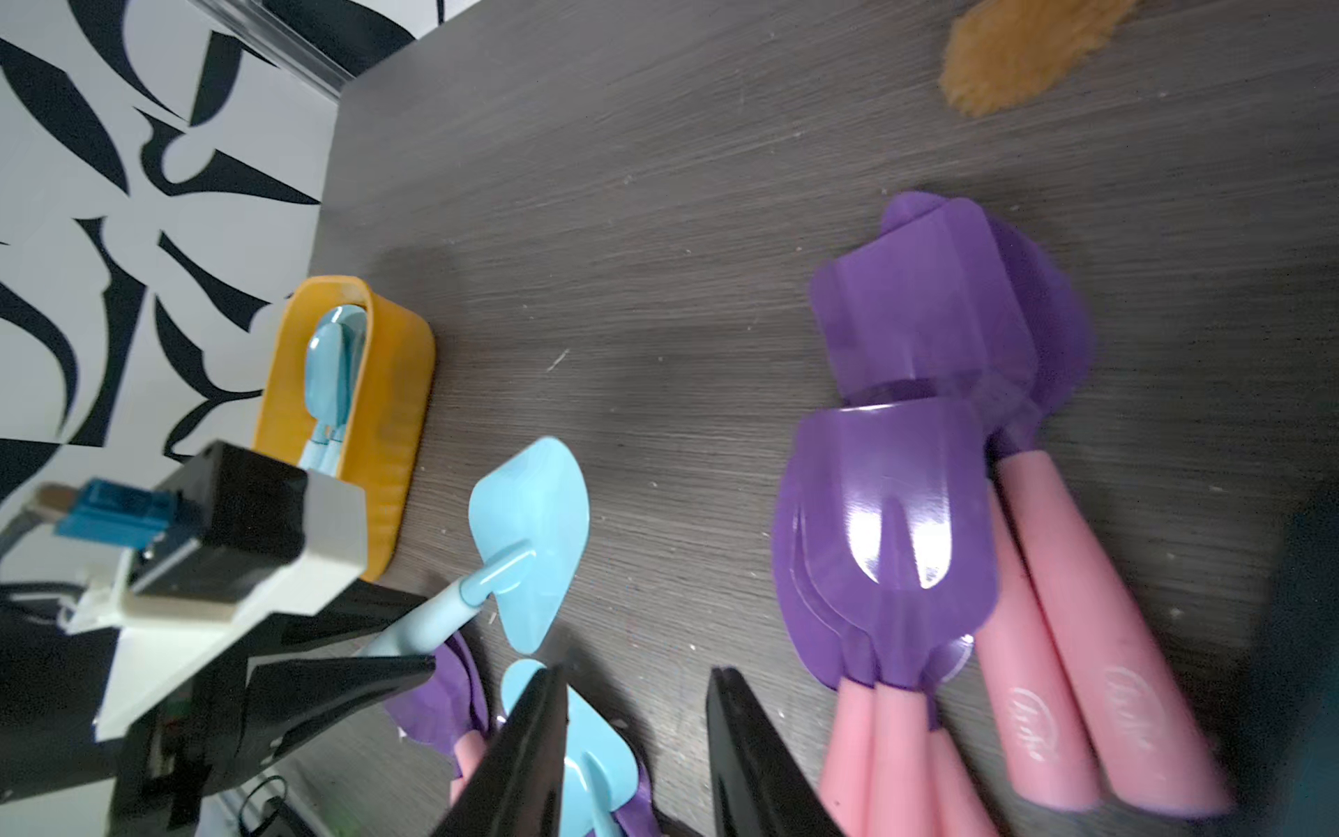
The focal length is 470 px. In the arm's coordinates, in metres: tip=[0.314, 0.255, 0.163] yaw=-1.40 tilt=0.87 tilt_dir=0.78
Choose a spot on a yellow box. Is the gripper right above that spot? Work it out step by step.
Yellow box: pixel (392, 388)
Going straight down, the gripper lands at: (822, 604)
Gap right in the picture ≈ -0.302 m
Gap up in the picture ≈ 0.129 m
Picture right, in the arm's axes = (cos(yaw), sin(yaw)) = (cos(-1.40), sin(-1.40)) = (0.170, -0.985)
Picture up, in the arm's axes = (-sin(yaw), cos(yaw)) = (0.985, 0.170)
Move = gap right × picture right + gap up × picture up = -0.302 × (0.170, -0.985) + 0.129 × (0.985, 0.170) = (0.076, 0.319) m
Target = tip + move = (0.314, 0.255) + (0.076, 0.319) = (0.390, 0.574) m
Length of the move = √(0.076² + 0.319²) = 0.328 m
Lined up (within 0.02 m)? 0.328 ≥ 0.02, so no
